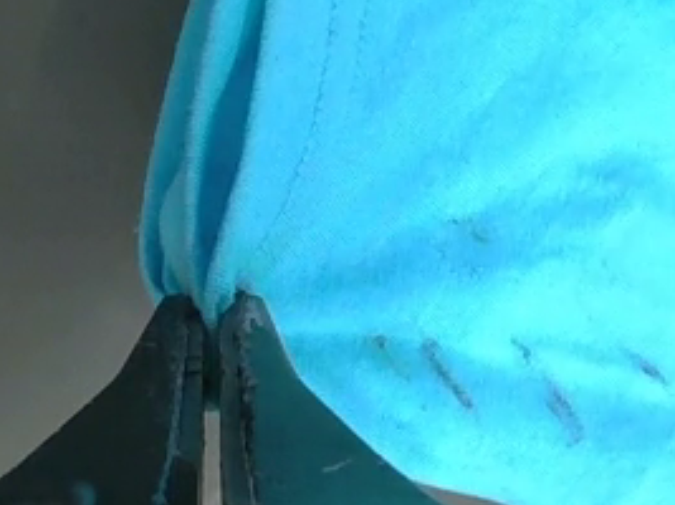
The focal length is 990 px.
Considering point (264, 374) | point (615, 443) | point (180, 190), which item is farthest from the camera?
point (615, 443)

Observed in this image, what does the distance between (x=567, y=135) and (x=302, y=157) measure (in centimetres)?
5.1

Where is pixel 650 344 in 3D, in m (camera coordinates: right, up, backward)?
(0.060, -0.018, -0.201)

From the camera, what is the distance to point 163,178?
16.4 cm

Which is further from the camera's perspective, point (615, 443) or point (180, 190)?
point (615, 443)

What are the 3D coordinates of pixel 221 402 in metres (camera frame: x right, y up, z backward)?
(-0.012, -0.016, -0.104)

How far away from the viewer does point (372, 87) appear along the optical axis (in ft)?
0.557

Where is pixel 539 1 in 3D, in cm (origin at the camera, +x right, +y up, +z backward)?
(3.5, 4.4, -17.7)

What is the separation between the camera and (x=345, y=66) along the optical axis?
16.7 cm

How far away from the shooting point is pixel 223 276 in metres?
0.155

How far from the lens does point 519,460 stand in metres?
0.194

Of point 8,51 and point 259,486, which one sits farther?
point 8,51

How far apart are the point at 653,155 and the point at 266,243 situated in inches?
3.00

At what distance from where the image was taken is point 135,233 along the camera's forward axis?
17.4 cm

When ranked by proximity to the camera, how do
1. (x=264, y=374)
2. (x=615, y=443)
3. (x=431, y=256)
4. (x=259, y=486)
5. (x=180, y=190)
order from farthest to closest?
(x=615, y=443), (x=431, y=256), (x=180, y=190), (x=264, y=374), (x=259, y=486)

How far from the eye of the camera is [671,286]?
199 mm

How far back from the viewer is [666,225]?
0.195 metres

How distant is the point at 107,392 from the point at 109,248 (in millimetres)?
75

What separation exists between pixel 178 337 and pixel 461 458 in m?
0.085

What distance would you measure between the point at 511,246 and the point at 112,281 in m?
0.072

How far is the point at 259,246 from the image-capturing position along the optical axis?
16.5cm

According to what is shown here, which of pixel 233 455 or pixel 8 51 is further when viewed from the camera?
pixel 8 51
